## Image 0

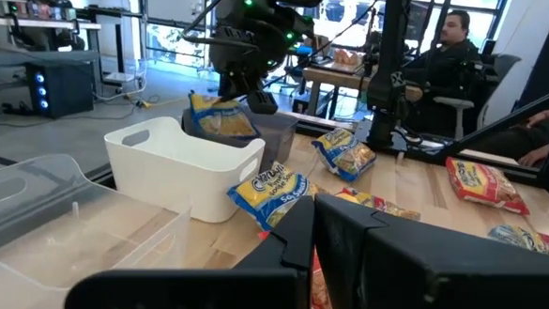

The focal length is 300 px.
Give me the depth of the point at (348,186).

It's about 55.2 cm away.

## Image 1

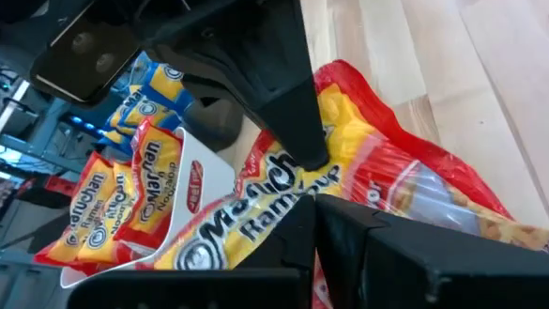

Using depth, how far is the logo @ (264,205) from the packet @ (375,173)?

Roughly 4.6 cm.

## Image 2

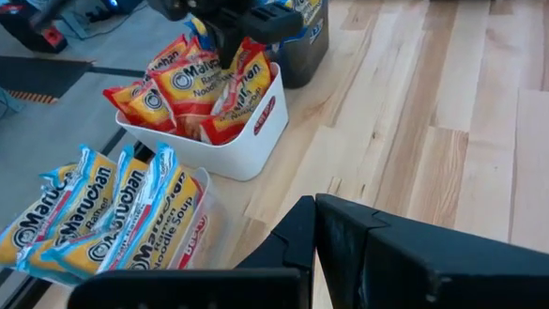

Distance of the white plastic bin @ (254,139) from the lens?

Depth: 35.5 cm.

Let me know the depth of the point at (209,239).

The depth is 35.6 cm.

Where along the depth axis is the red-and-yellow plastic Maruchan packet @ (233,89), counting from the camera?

34.5 cm from the camera.

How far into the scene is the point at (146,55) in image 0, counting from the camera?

I'd estimate 462.8 cm.

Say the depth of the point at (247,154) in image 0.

I'd estimate 46.5 cm.

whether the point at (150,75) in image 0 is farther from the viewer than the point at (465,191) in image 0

yes

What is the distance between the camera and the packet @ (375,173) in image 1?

Roughly 11.9 cm.

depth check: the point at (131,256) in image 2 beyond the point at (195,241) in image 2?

no

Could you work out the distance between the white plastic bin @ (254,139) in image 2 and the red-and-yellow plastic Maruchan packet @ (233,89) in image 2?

That's roughly 6.1 cm.

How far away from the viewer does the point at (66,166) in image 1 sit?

Depth: 267.8 cm.

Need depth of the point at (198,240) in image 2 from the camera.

Somewhere near 30.2 cm.

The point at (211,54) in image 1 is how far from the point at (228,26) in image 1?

My estimate is 1.4 cm.

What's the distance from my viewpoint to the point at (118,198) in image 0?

The depth is 42.9 cm.

